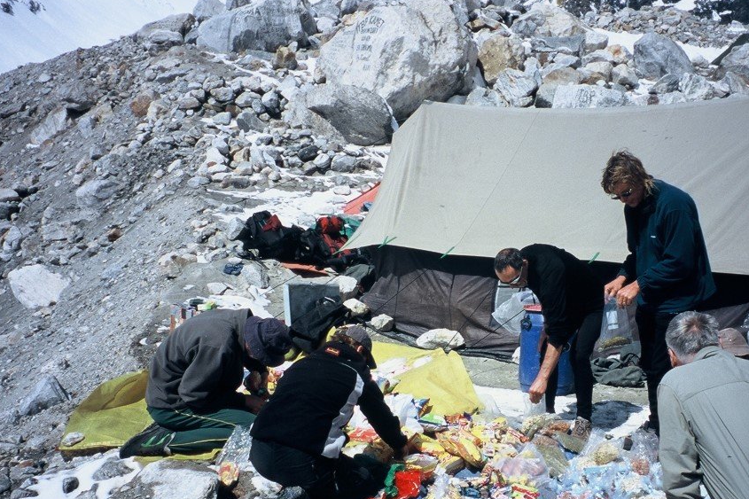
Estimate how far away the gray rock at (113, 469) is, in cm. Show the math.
Opposite edges: (92, 477), (133, 468)
True span ≈ 32.2 cm
Span in the image = √((133 - 92)² + (477 - 468)²) = 42 px
Focal length ≈ 660 px
Distance from the camera = focal length · true span / span in the image = 660 · 32.2 / 42 = 506.0 cm
